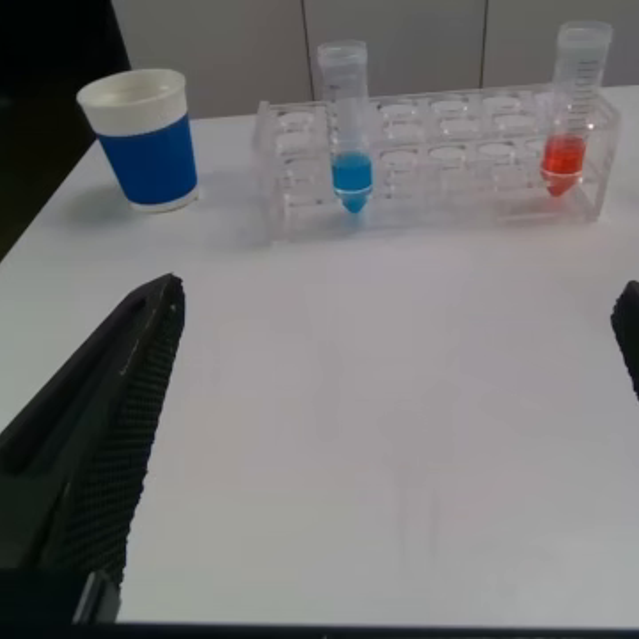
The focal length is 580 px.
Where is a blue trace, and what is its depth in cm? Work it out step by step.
Location: (352, 174)
Edge pixels: (352, 151), (352, 212)
Apparent span = 212 - 151 = 61 px
Physical span: about 4.2 cm
Distance from the camera = focal length * physical span / apparent span = 580 * 4.2 / 61 = 39.9 cm
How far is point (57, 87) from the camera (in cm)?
293.5
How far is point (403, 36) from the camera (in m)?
1.273
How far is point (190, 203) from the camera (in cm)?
46.9
